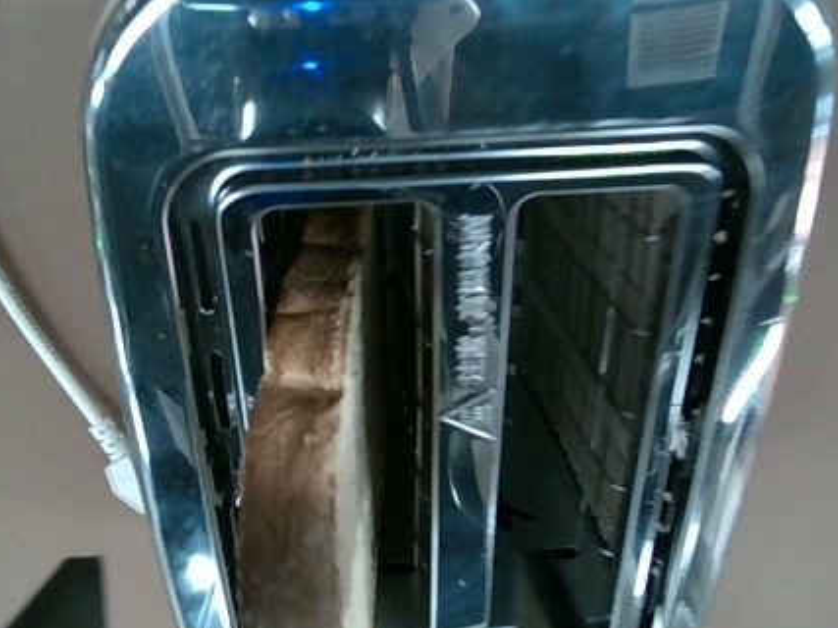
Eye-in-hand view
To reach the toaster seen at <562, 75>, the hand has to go right.
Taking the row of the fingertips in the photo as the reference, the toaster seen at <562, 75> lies above it.
